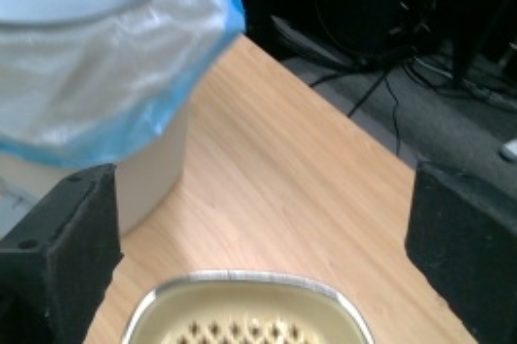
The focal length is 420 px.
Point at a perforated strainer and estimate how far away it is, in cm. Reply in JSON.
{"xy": [234, 329], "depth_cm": 26.3}
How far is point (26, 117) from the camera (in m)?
0.26
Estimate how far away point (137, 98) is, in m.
0.27
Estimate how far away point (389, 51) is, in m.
1.83
